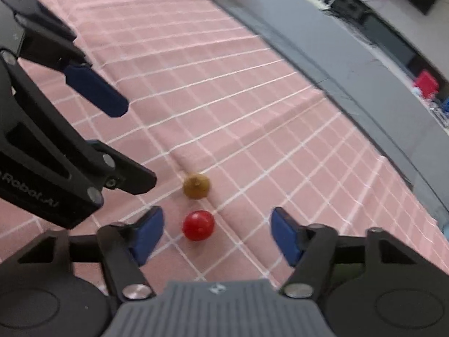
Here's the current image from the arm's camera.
[INFO] the small brown fruit @ (197, 184) physical width: 0.025 meters
[INFO] gripper opening for the red cherry tomato @ (199, 223): 0.027 meters
[INFO] nearest pick (the small brown fruit @ (197, 184), the pink checked cloth @ (219, 106)): the small brown fruit
[INFO] the red cherry tomato @ (199, 223) camera depth: 0.222 meters
[INFO] the red cherry tomato @ (199, 223) to the small brown fruit @ (197, 184) straight line: 0.037 meters
